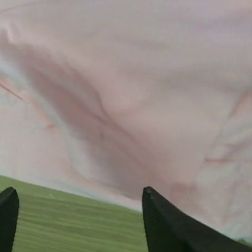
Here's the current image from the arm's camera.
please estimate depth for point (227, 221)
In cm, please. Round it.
~27 cm
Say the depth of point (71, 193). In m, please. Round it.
~0.29 m
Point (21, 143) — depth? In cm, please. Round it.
~28 cm
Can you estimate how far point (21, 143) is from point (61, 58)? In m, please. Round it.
~0.09 m
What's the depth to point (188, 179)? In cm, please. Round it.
~26 cm
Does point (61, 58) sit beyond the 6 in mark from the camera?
yes
